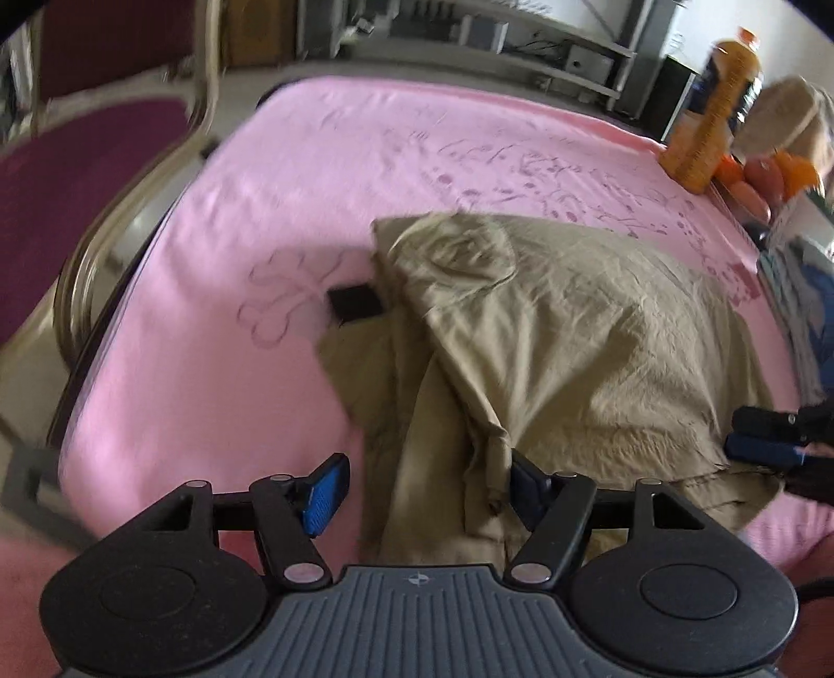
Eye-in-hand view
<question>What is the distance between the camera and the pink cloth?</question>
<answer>Roughly 7.9 inches.</answer>
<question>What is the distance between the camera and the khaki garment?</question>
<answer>Roughly 6.1 inches.</answer>
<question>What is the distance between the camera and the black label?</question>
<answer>Roughly 7.9 inches.</answer>
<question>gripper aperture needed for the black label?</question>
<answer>That'd be about 1.1 inches.</answer>
